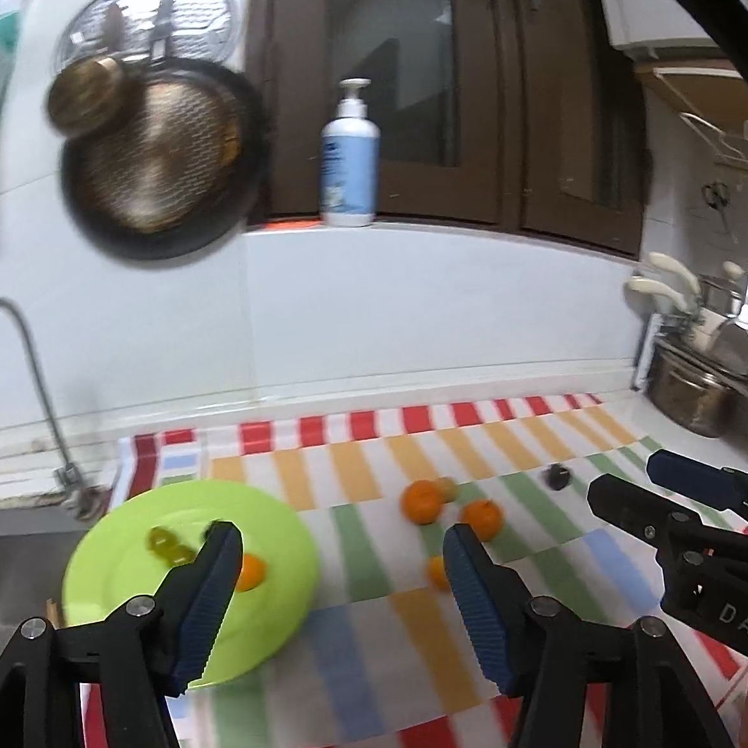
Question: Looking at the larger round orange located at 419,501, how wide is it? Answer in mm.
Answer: 38

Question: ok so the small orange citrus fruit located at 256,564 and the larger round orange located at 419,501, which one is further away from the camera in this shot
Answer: larger round orange

